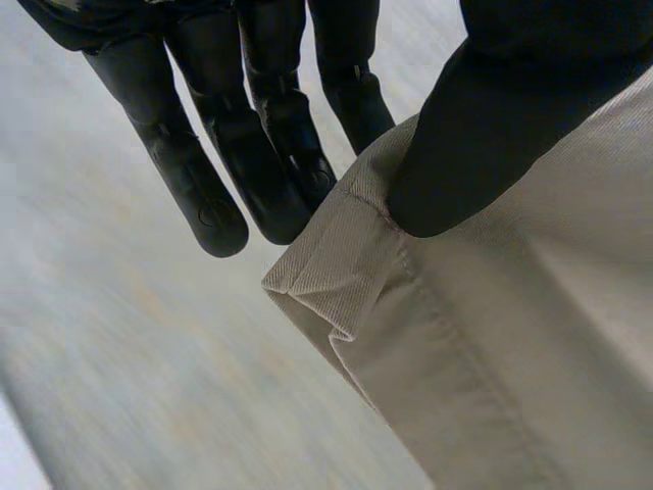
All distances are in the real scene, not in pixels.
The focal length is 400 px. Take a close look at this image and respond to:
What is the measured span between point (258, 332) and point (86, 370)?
0.246 metres

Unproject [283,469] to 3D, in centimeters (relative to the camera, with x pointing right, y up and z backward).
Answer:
(-5.8, -29.0, -52.3)

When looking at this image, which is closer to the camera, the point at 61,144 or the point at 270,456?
the point at 270,456

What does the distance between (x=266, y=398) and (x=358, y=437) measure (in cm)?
13.3

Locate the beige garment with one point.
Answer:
(490, 357)

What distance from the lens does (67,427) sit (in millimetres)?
539

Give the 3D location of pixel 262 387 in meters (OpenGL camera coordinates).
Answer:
(-0.089, -0.190, -0.547)

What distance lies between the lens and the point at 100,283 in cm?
58.3

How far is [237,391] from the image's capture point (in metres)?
0.546

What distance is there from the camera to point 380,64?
2.172ft

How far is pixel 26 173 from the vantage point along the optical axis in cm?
62.3

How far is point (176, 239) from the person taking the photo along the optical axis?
596mm

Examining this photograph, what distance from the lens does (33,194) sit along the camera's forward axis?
0.615 metres

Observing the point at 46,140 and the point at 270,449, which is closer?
the point at 270,449

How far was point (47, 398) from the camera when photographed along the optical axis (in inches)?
21.56

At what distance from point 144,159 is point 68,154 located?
123mm

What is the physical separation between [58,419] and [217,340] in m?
0.238
